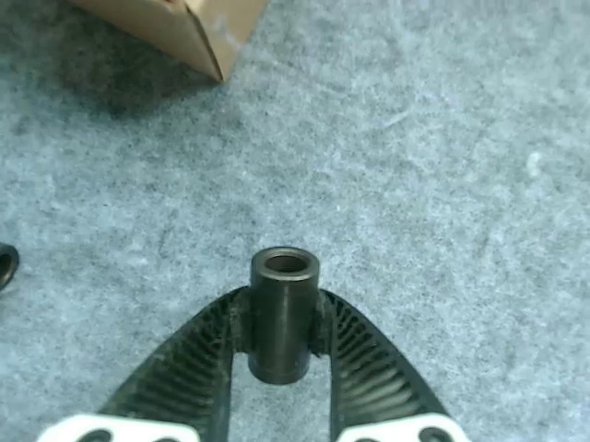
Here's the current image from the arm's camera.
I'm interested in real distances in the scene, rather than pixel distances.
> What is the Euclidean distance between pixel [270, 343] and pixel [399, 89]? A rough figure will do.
about 10 cm
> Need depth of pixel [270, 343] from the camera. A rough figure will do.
about 11 cm
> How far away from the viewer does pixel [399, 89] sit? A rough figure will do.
about 15 cm
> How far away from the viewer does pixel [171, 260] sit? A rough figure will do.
about 15 cm
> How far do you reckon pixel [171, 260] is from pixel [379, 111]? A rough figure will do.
about 9 cm
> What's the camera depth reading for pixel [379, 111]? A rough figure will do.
about 15 cm
